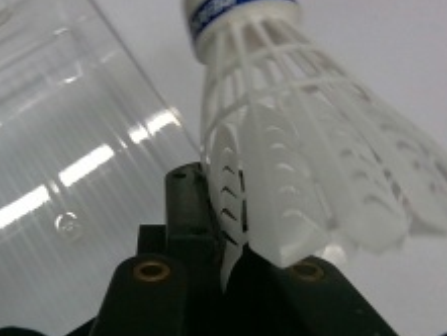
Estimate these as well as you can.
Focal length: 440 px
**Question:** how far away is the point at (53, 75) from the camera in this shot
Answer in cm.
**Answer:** 28.0 cm

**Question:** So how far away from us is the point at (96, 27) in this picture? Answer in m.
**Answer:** 0.292 m

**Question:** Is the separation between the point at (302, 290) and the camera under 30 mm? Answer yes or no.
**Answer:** No

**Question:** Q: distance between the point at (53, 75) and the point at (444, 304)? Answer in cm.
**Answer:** 28.2 cm

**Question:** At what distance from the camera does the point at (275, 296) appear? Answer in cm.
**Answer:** 7.2 cm

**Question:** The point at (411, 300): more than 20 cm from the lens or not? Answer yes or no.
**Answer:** Yes

